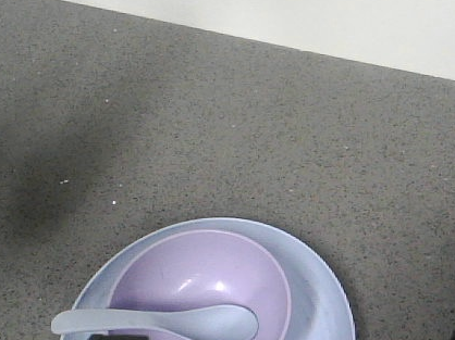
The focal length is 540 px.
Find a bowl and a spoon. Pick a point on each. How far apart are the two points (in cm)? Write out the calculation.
Bowl: at (197, 268), depth ≈ 43.6 cm
Spoon: at (223, 325), depth ≈ 42.5 cm
Gap in the image plane ≈ 4.9 cm
Depth gap = 43.6 − 42.5 = 1.1 cm
Straight-line distance = √(gap in the image plane² + depth gap²) = √(4.9² + 1.1²) = 5.0 cm
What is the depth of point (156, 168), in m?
0.54
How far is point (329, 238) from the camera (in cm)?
49.0
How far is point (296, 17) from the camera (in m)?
0.62
